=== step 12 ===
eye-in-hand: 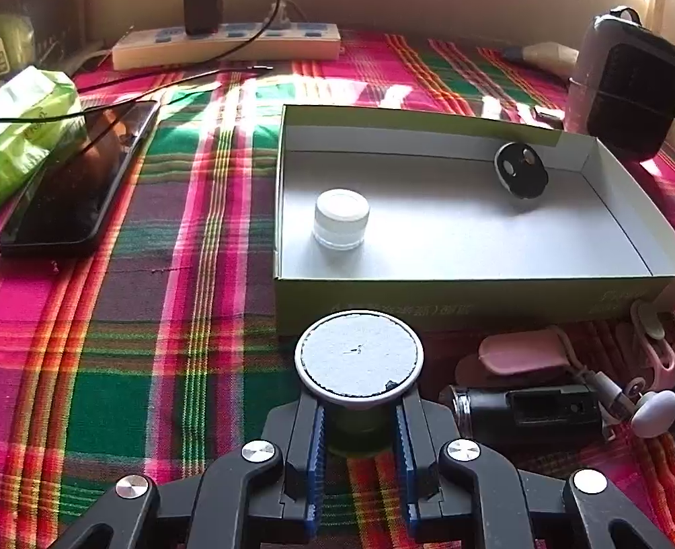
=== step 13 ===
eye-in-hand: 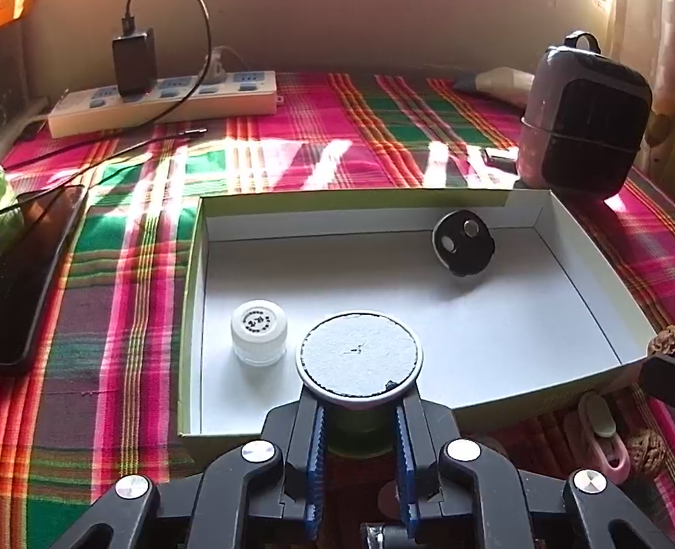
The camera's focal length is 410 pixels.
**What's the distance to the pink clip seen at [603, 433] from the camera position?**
About 153 mm.

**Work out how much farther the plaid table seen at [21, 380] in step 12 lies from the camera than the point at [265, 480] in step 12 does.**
About 69 mm.

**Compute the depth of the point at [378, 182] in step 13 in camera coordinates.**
About 318 mm.

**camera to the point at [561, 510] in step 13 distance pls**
About 60 mm.

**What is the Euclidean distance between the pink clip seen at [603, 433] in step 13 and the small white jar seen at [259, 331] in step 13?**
About 169 mm.

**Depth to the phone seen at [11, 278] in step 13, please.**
About 209 mm.

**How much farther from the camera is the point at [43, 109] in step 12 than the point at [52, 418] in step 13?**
71 mm.

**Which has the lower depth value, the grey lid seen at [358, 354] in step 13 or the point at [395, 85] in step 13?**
The grey lid seen at [358, 354] in step 13.

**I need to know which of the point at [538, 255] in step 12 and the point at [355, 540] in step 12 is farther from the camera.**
The point at [538, 255] in step 12.

